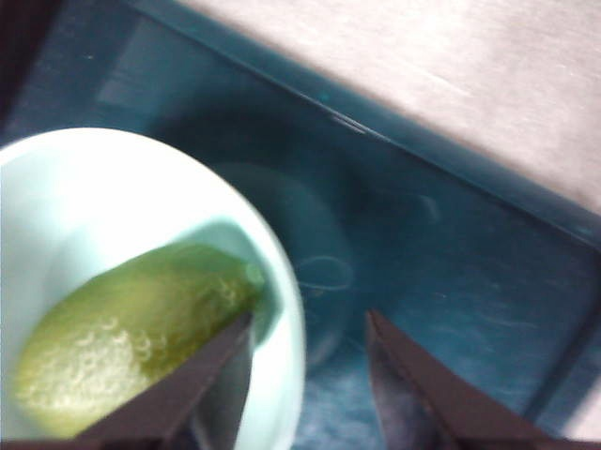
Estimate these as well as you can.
- distance from fingertips to the dark tray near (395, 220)?
- It's 5 cm.
- Does the extended centerline of the gripper come within 3.9 cm of the bowl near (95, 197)? True or false?
- False
- Along the direction of approach, how far does the bowl lie ahead of the tips?
- It's 3 cm.
